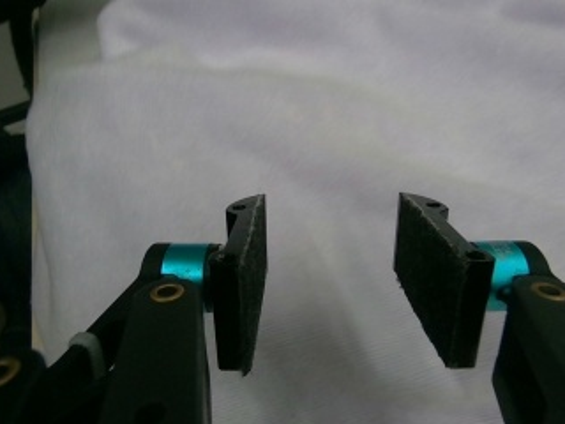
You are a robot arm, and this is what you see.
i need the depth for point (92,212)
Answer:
~0.201 meters.
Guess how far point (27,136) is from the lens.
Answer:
~0.247 meters.
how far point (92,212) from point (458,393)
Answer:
~0.185 meters.
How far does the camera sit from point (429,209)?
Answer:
~0.092 meters.
